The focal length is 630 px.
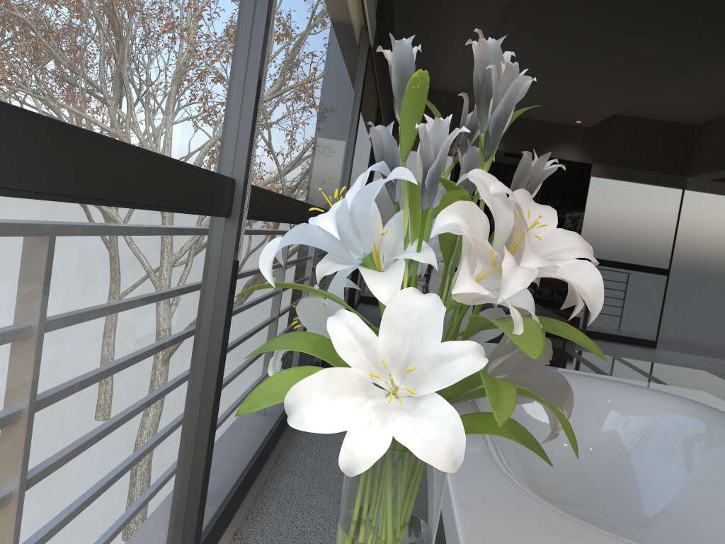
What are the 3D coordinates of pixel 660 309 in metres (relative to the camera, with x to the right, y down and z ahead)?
(1.92, 0.28, 4.05)

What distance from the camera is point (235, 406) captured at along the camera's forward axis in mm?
2956

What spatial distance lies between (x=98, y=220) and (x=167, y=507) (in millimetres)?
1364

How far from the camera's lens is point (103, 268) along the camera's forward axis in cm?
184

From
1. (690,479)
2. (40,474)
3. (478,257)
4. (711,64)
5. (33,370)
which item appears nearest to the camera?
(478,257)

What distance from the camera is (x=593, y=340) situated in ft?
13.4

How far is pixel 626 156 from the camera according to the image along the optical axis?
4015mm

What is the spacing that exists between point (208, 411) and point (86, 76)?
27.7ft

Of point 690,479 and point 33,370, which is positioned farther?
point 33,370

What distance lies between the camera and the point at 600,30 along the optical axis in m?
3.99

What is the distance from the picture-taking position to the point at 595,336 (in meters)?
4.08

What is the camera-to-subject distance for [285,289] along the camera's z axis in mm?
3809

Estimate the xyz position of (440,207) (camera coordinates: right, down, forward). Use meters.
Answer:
(0.10, -0.08, 0.81)

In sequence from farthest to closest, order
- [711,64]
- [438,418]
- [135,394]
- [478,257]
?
[711,64]
[135,394]
[478,257]
[438,418]

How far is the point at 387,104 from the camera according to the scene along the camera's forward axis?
13.4 ft

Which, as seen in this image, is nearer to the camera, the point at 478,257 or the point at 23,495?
the point at 478,257

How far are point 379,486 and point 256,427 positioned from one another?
2.73 metres

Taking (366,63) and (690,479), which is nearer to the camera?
(690,479)

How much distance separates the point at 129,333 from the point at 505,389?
4.10 ft

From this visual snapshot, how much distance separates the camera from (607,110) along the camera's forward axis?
4008 millimetres

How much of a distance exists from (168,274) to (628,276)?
248 inches

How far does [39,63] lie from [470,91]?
9833mm

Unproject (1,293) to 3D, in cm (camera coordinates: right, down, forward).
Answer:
(-107, 8, 185)
